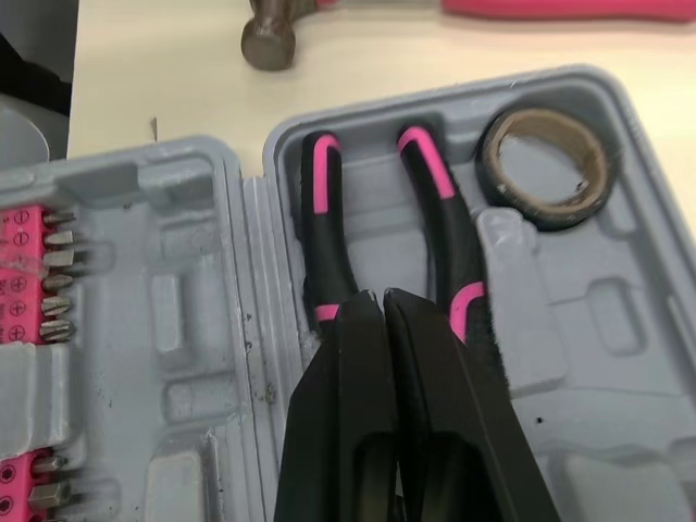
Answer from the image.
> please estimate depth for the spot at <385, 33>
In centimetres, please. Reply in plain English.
The spot at <385, 33> sits 17.2 centimetres from the camera.
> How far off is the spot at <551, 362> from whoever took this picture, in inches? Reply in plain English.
From where the picture was taken, the spot at <551, 362> is about 4.7 inches away.
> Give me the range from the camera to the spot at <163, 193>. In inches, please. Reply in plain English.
The estimated depth of the spot at <163, 193> from the camera is 5.5 inches.
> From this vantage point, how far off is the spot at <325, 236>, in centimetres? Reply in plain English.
From the lens, the spot at <325, 236> is about 12.3 centimetres away.
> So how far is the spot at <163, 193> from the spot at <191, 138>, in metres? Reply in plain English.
The distance of the spot at <163, 193> from the spot at <191, 138> is about 0.020 metres.
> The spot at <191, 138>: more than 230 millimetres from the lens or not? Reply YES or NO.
NO.
